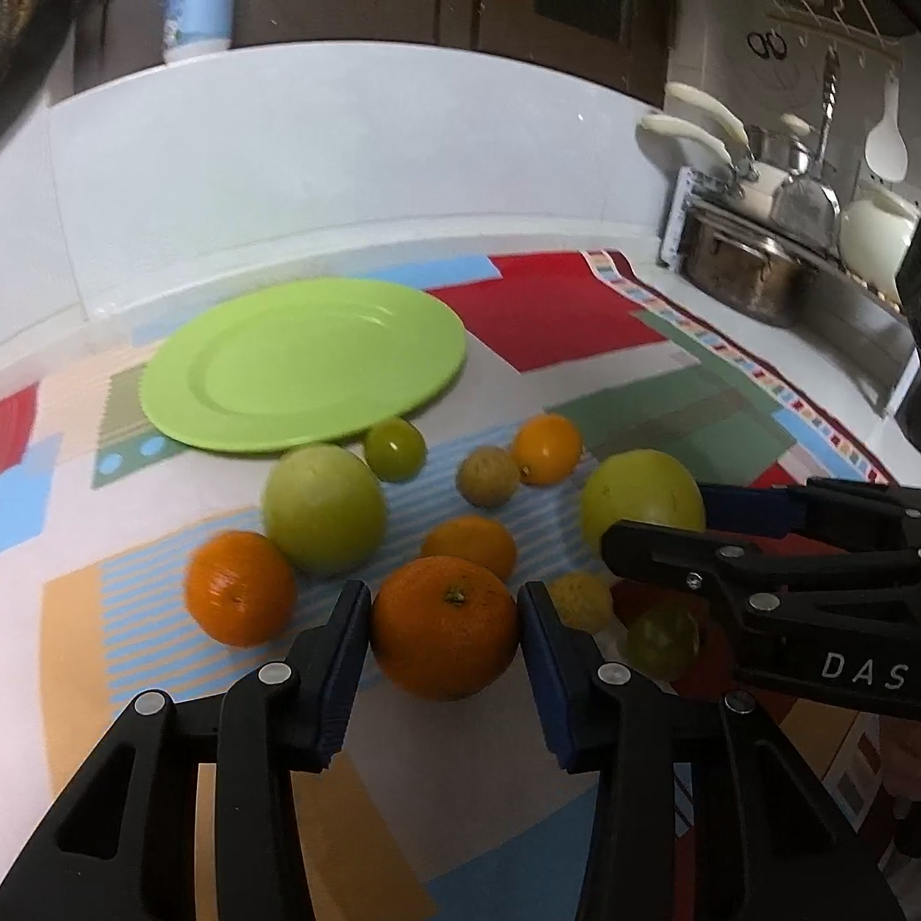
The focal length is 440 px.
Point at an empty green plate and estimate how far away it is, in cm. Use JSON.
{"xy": [307, 362], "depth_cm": 26.9}
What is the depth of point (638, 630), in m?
0.136
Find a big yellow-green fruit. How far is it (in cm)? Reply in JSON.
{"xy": [644, 496], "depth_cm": 13.3}
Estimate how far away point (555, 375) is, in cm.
27.9
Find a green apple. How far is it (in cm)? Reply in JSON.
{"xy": [325, 507], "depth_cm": 14.4}
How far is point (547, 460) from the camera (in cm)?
19.0
